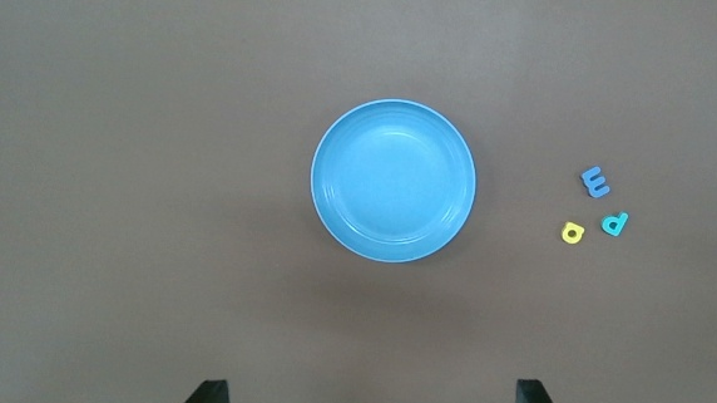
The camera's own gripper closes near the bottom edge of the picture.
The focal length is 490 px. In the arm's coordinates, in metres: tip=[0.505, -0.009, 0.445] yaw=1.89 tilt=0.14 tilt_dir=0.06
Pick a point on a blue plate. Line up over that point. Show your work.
Blue plate: pixel (391, 180)
Going straight down, the gripper lands at: (409, 175)
Offset right in the image ≈ -0.022 m
Offset up in the image ≈ -0.005 m
Image right, in the arm's axes = (cos(yaw), sin(yaw)) = (cos(1.89), sin(1.89)) = (-0.314, 0.949)
Image up, in the arm's axes = (-sin(yaw), cos(yaw)) = (-0.949, -0.314)
Move = offset right × image right + offset up × image up = -0.022 × (-0.314, 0.949) + (-0.005) × (-0.949, -0.314) = (0.012, -0.019) m
New position = tip + move = (0.505, -0.009) + (0.012, -0.019) = (0.517, -0.028) m
Length of the move = √(0.012² + (-0.019)²) = 0.022 m
Lined up before moving (within 0.02 m)? 0.022 ≥ 0.02, so no
